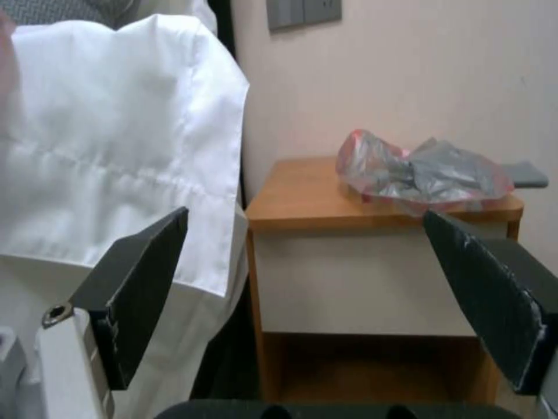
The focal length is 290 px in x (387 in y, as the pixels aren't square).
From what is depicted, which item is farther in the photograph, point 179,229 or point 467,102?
point 467,102

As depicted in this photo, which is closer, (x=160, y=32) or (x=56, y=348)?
(x=56, y=348)

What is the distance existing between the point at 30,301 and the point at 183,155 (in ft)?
0.342

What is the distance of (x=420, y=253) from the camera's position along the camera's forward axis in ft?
1.326

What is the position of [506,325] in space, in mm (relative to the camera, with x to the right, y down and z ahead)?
(63, 24, 77)

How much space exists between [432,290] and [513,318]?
0.385 meters

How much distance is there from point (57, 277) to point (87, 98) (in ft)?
0.265

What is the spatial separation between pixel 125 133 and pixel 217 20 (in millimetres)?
553

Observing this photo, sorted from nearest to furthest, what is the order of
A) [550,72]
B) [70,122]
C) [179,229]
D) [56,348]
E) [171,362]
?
[56,348] → [179,229] → [70,122] → [171,362] → [550,72]

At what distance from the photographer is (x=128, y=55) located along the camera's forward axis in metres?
0.162

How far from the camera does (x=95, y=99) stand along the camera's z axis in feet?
0.515

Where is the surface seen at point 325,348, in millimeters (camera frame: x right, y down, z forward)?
(123, 274, 740)

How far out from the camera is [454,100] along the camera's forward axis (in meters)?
0.649

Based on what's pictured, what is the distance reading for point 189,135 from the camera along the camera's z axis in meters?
0.171

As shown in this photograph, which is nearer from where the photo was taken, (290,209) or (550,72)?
(290,209)

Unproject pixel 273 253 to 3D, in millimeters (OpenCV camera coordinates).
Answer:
(-8, 52, 445)

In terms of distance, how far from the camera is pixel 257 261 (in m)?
0.455

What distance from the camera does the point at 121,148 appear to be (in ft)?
0.535

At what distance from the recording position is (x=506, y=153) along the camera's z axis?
657 mm

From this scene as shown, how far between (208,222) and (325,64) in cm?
59.1

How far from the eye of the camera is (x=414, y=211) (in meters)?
0.372

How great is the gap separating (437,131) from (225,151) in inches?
26.03

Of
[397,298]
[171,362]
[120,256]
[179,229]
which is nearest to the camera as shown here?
[120,256]
